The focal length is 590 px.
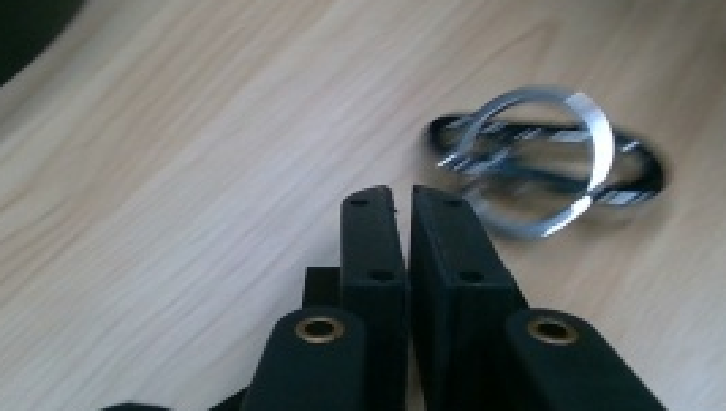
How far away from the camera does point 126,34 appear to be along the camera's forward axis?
0.145 metres

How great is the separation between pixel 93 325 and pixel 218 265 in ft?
0.082

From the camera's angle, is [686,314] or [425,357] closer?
[425,357]

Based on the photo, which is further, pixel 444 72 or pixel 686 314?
pixel 444 72

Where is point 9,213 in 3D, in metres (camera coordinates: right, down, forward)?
(-0.073, 0.002, 0.119)

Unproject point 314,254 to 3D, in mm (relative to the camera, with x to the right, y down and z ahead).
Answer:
(-10, 10, 115)

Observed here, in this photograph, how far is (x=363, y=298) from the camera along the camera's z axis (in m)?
0.073

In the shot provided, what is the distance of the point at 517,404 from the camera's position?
65 mm

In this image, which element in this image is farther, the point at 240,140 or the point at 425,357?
the point at 240,140

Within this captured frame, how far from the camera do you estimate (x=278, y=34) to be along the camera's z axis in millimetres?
146

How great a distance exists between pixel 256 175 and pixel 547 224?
6.0cm

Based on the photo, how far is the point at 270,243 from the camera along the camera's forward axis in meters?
0.116

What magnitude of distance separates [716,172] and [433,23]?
72 mm

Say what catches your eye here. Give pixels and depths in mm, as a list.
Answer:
- clip (542, 159): 126 mm

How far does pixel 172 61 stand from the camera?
141mm

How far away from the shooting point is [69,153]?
0.127 metres

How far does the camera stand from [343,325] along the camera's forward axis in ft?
0.222

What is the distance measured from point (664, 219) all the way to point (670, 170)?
0.013m
